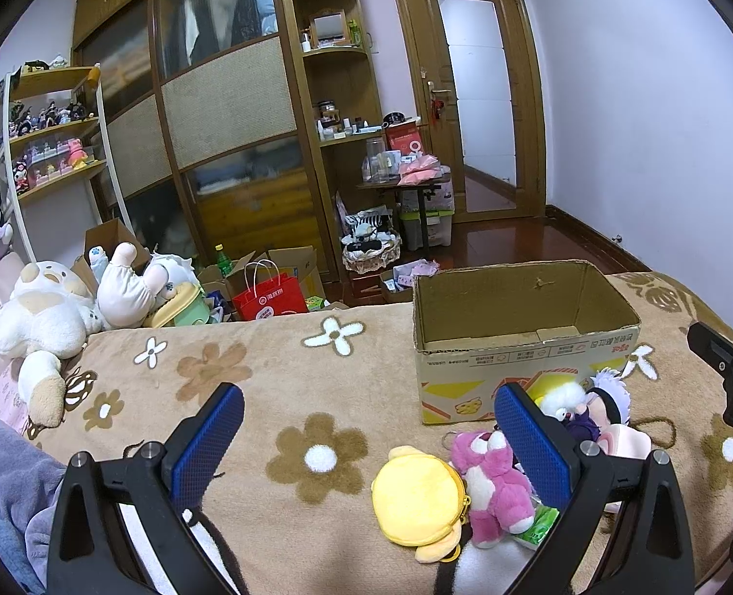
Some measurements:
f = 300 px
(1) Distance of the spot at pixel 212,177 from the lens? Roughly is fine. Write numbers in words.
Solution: One hundred twenty-seven centimetres
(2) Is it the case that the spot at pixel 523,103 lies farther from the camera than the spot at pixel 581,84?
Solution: Yes
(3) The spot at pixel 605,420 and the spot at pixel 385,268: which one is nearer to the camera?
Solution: The spot at pixel 605,420
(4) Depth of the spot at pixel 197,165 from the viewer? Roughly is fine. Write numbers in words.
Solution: One hundred sixteen centimetres
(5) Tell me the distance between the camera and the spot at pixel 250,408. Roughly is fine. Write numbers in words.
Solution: Thirty-six centimetres
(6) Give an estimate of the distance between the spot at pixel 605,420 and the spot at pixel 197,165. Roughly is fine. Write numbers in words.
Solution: One hundred sixty centimetres
